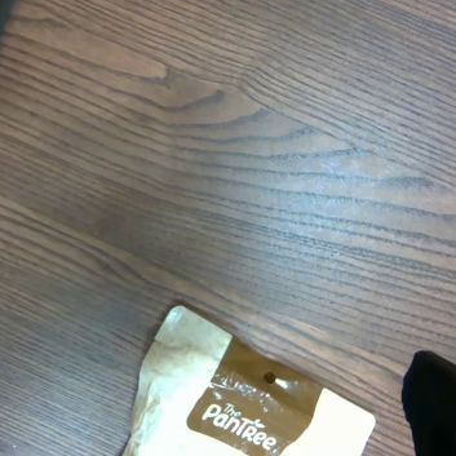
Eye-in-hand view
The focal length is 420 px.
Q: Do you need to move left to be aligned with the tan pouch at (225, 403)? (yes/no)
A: No.
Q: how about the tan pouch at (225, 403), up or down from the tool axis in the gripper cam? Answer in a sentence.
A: It has to go down to point at the tan pouch at (225, 403).
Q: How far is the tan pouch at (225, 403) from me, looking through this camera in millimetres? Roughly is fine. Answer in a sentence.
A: It's roughly 269 millimeters from the lens.
